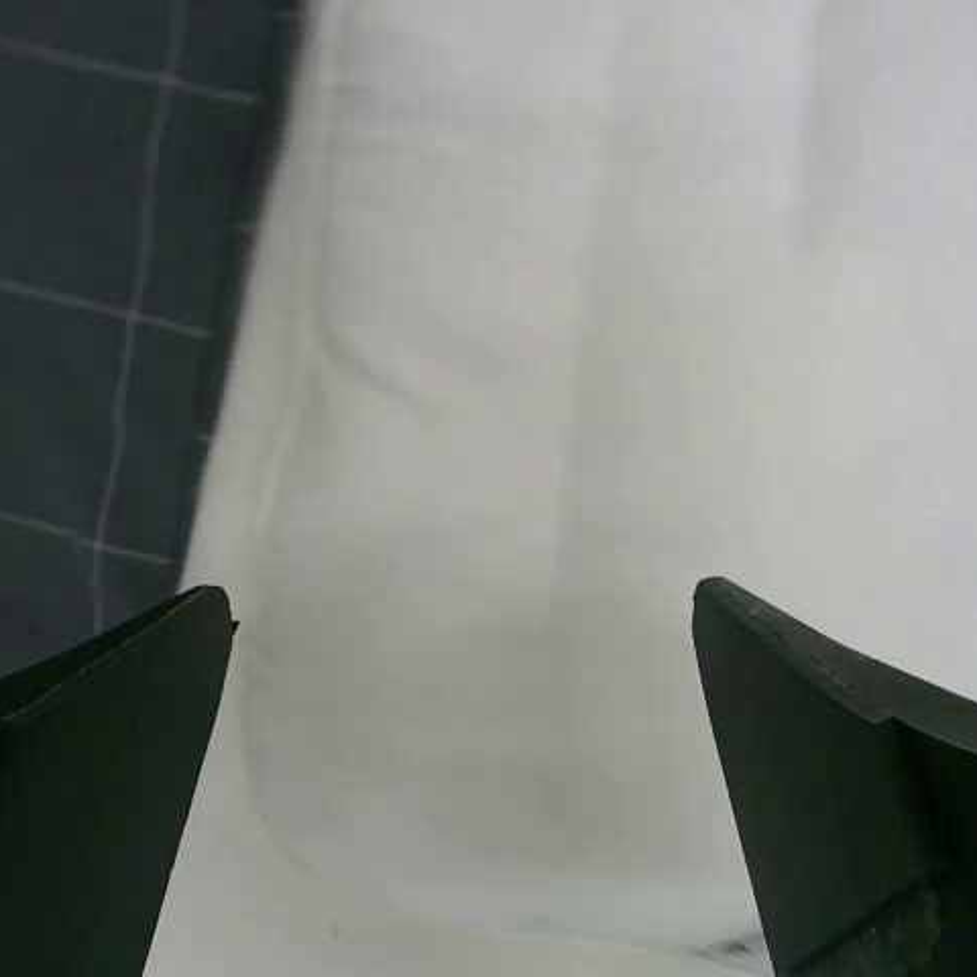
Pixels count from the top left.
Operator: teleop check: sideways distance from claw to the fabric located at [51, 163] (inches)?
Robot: Left: 7.0 in
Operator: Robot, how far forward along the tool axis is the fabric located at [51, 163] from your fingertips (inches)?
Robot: 9.6 in
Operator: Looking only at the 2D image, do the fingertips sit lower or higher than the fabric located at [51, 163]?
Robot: Lower
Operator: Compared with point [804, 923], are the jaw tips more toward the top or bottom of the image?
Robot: Top
